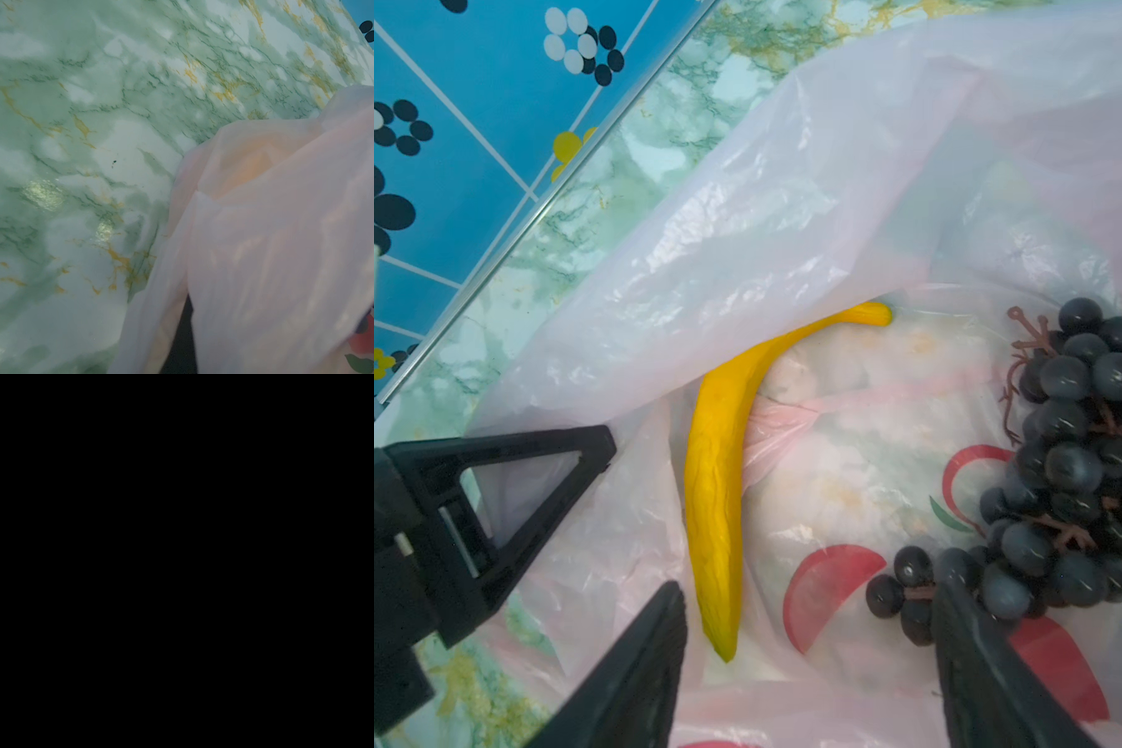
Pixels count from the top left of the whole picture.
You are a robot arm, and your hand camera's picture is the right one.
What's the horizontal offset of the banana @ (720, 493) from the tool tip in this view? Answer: 0.04 m to the left
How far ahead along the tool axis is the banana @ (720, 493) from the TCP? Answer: 0.10 m
